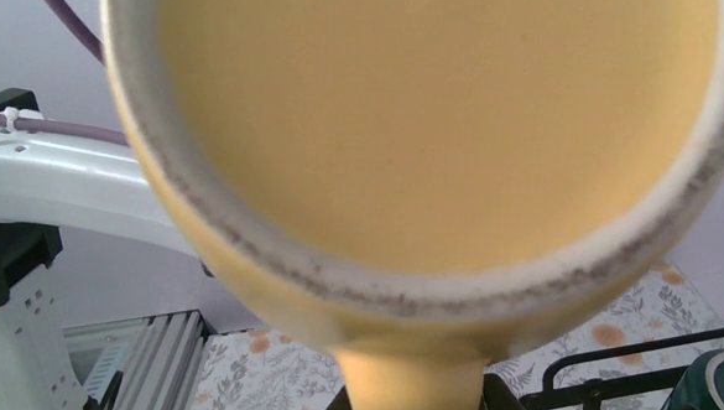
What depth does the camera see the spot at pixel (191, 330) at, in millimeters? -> Around 836 millimeters
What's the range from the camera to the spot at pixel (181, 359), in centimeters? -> Around 78.2 centimeters
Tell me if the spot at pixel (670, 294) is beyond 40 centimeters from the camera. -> Yes
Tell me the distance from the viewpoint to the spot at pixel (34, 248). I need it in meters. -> Around 0.409 meters
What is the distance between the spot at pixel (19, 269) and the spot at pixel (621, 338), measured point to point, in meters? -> Around 0.647 meters
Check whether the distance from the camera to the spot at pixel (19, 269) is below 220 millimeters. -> No
